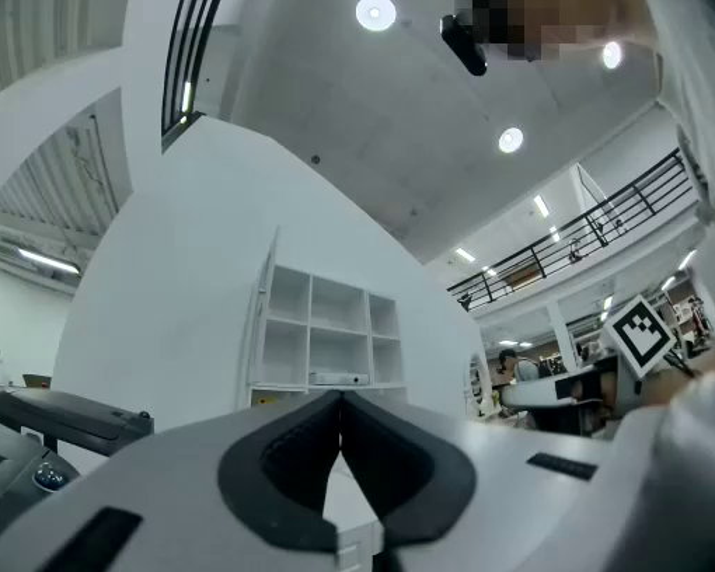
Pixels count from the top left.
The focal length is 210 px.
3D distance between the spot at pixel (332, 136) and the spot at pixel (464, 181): 326 centimetres
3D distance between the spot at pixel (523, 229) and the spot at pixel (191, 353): 712 centimetres
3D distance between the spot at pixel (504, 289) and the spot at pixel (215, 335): 592 centimetres
